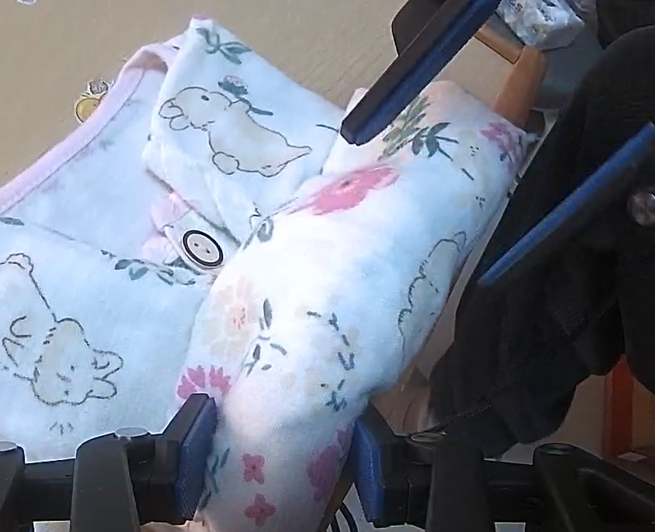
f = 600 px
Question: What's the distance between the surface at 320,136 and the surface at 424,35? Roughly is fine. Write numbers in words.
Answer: ten centimetres

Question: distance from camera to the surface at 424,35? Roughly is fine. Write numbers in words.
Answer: twelve centimetres

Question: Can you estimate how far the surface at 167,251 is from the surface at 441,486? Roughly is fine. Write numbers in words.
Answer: thirteen centimetres

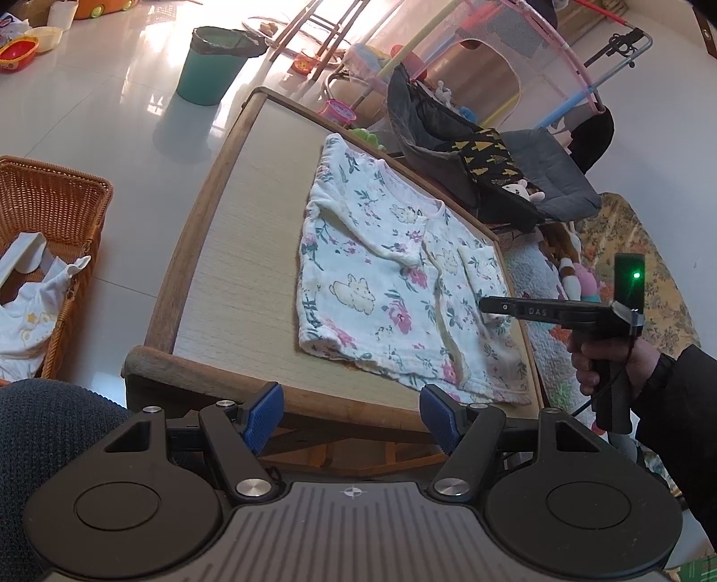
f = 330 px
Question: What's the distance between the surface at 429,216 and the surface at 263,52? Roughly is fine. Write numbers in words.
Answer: ninety-eight centimetres

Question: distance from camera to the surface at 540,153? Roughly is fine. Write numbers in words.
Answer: one hundred twelve centimetres

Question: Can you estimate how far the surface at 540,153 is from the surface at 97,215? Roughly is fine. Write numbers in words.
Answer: one hundred forty-six centimetres

